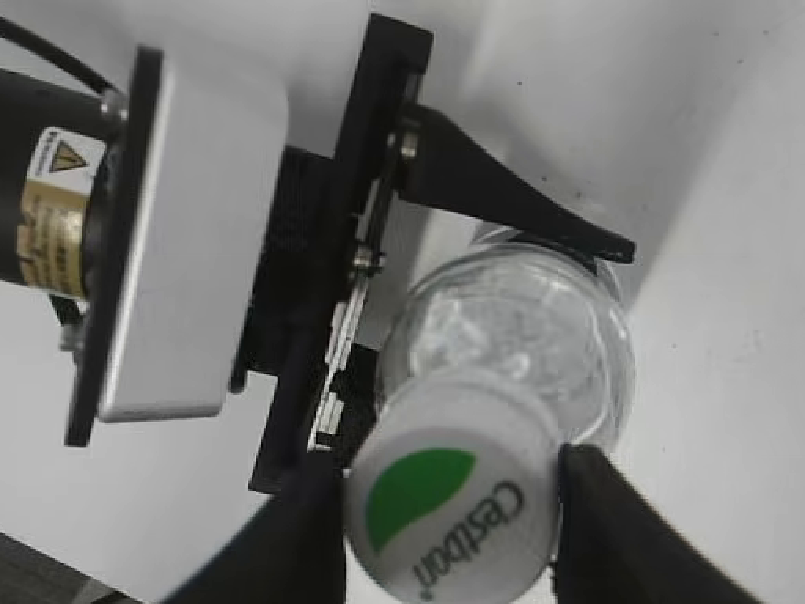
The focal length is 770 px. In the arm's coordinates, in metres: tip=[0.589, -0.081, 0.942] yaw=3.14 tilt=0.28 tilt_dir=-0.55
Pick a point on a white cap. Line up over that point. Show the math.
White cap: pixel (452, 502)
Where the gripper would land: (454, 510)
Offset right in the image ≈ 0.002 m
Offset up in the image ≈ 0.008 m
Image right, in the arm's axes = (cos(yaw), sin(yaw)) = (cos(3.14), sin(3.14)) = (-1.000, 0.002)
Image up, in the arm's axes = (-sin(yaw), cos(yaw)) = (-0.002, -1.000)
Move = offset right × image right + offset up × image up = 0.002 × (-1.000, 0.002) + 0.008 × (-0.002, -1.000) = (-0.002, -0.008) m
Target = tip + move = (0.589, -0.081) + (-0.002, -0.008) = (0.587, -0.089) m
Distance to move = √((-0.002)² + (-0.008)²) = 0.008 m
Lined up already (within 0.02 m)? 0.008 < 0.02, so yes
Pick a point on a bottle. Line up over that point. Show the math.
Bottle: pixel (480, 452)
Where the gripper would land: (454, 510)
Offset right in the image ≈ 0.006 m
Offset up in the image ≈ 0.015 m
Image right, in the arm's axes = (cos(yaw), sin(yaw)) = (cos(3.14), sin(3.14)) = (-1.000, 0.002)
Image up, in the arm's axes = (-sin(yaw), cos(yaw)) = (-0.002, -1.000)
Move = offset right × image right + offset up × image up = 0.006 × (-1.000, 0.002) + 0.015 × (-0.002, -1.000) = (-0.006, -0.015) m
Target = tip + move = (0.589, -0.081) + (-0.006, -0.015) = (0.583, -0.096) m
Distance to move = √((-0.006)² + (-0.015)²) = 0.016 m
Lined up already (within 0.02 m)? 0.016 < 0.02, so yes
